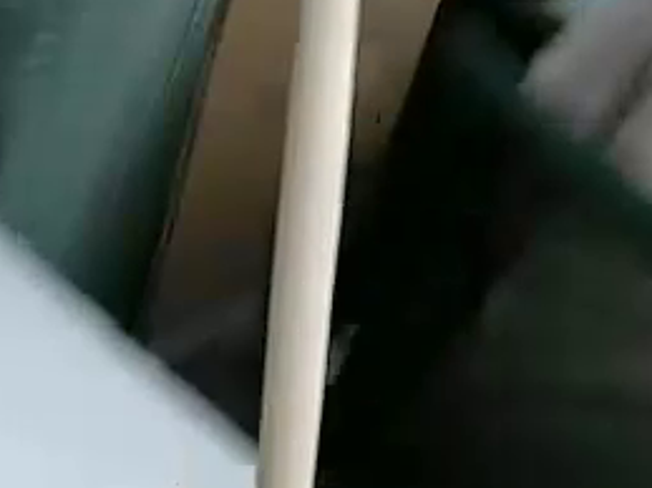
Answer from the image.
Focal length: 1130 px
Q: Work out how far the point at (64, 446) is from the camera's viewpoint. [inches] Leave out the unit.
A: 18.7
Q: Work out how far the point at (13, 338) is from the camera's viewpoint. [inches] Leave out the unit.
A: 20.3
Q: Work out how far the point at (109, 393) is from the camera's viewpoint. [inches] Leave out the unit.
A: 20.1
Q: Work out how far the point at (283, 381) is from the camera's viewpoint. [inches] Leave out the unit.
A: 5.0
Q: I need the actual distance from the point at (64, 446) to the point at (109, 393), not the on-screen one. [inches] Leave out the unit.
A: 1.6
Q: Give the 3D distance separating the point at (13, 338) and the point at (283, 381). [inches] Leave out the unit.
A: 16.2
